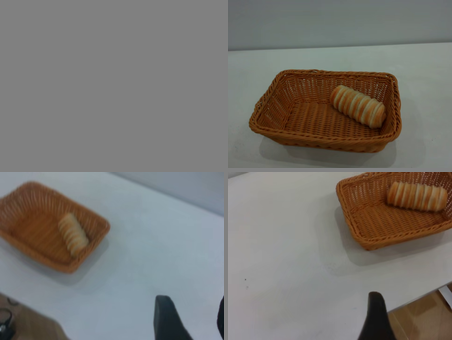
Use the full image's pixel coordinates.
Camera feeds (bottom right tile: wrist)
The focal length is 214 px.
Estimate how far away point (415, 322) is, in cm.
146.6
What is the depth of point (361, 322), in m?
0.46
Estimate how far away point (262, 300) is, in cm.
48.3
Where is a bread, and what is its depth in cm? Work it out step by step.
Pixel: (416, 195)
Edge pixels: (415, 209), (418, 183)
Apparent size = sqrt((418 - 415)**2 + (209 - 183)**2) = 26 px
Physical size ~ 6.4 cm
Depth = focal length * physical size / apparent size = 214 * 6.4 / 26 = 52.7 cm
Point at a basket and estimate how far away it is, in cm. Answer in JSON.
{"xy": [374, 238], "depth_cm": 44.1}
